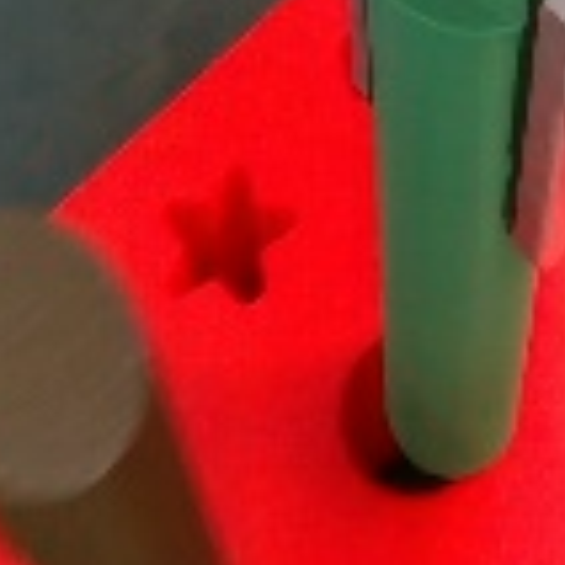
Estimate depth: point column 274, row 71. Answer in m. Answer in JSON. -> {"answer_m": 0.26}
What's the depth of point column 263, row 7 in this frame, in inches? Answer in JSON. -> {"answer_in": 13}
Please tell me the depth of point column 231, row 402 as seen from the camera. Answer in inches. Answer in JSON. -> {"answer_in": 8}
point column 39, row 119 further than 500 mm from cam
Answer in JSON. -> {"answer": false}
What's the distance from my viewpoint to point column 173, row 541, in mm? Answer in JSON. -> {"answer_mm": 106}
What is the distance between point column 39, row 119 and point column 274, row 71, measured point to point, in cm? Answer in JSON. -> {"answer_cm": 8}
